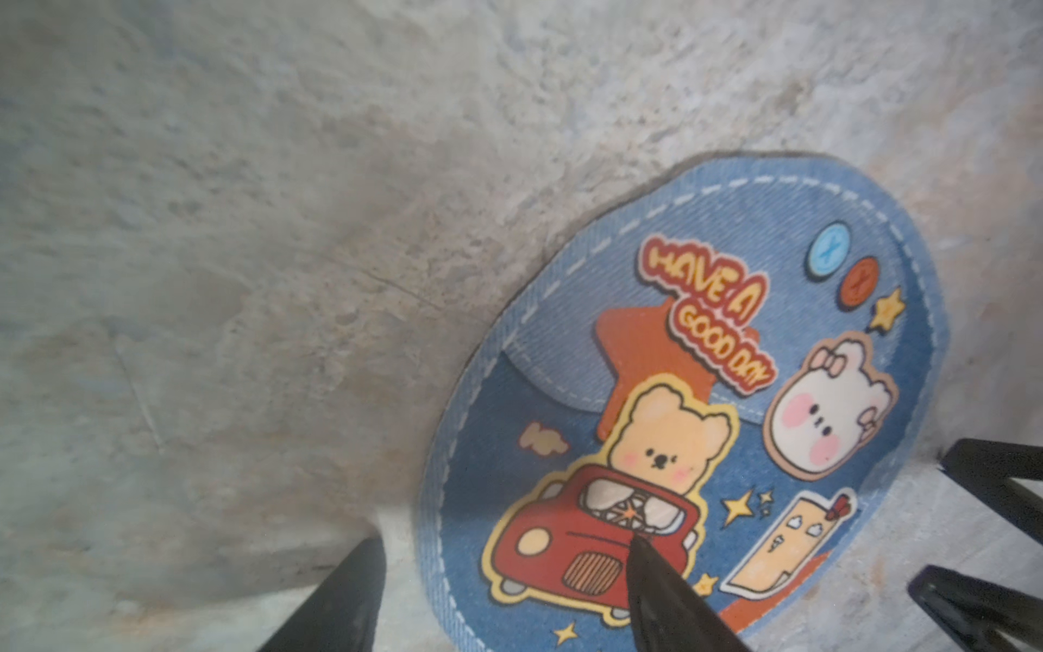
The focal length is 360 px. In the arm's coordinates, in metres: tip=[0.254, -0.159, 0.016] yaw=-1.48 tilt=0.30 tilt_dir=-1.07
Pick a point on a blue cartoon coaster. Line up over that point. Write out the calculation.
Blue cartoon coaster: at (693, 395)
Spot straight below the gripper: (505, 522)
Offset right in the image ≈ 0.055 m
Offset up in the image ≈ 0.030 m
Image right, in the arm's axes = (cos(yaw), sin(yaw)) = (cos(-1.48), sin(-1.48)) = (0.091, -0.996)
Image up, in the arm's axes = (-sin(yaw), cos(yaw)) = (0.996, 0.091)
Move = offset right × image right + offset up × image up = 0.055 × (0.091, -0.996) + 0.030 × (0.996, 0.091) = (0.035, -0.052) m
Goal = tip + move = (0.254, -0.159) + (0.035, -0.052) = (0.289, -0.211) m
Distance to move = √(0.035² + (-0.052)²) = 0.063 m
Already lined up (within 0.02 m)? 0.063 ≥ 0.02, so no
